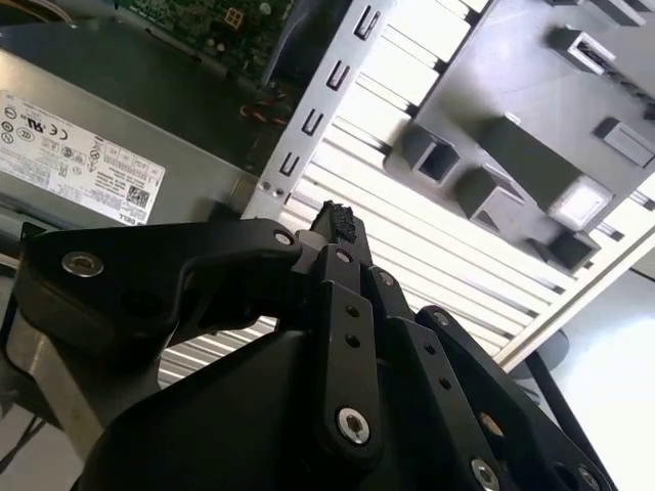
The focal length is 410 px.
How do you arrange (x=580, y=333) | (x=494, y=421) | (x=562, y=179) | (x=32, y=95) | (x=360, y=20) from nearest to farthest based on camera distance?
(x=494, y=421) < (x=360, y=20) < (x=32, y=95) < (x=562, y=179) < (x=580, y=333)

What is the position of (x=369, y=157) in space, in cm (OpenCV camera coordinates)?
(3.9, -7.8, 36.2)

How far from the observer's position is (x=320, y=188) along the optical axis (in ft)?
1.240

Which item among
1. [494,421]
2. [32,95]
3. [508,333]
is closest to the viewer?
[494,421]

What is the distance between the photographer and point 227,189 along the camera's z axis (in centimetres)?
20.9

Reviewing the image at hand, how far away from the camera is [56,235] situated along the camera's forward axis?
7.2cm

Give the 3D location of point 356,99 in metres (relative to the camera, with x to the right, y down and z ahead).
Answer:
(0.025, -0.121, 0.336)

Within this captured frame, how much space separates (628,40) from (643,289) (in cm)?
154.5

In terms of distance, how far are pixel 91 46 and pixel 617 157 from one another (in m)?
0.412

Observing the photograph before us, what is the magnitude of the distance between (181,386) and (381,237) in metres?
0.353

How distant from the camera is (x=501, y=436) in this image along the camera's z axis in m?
0.087

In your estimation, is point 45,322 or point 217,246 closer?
point 45,322

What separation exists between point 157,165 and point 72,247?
0.141m

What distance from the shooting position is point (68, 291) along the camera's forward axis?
0.213 ft

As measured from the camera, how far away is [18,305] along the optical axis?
0.068 meters

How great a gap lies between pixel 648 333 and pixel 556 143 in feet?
5.672

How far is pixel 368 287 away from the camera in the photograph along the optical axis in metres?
0.117

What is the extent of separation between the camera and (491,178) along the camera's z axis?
0.340 m

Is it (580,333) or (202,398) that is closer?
(202,398)

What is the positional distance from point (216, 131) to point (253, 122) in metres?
0.045

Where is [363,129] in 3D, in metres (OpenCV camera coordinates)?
(0.032, -0.100, 0.349)

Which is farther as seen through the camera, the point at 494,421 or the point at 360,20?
the point at 360,20

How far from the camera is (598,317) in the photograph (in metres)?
1.553
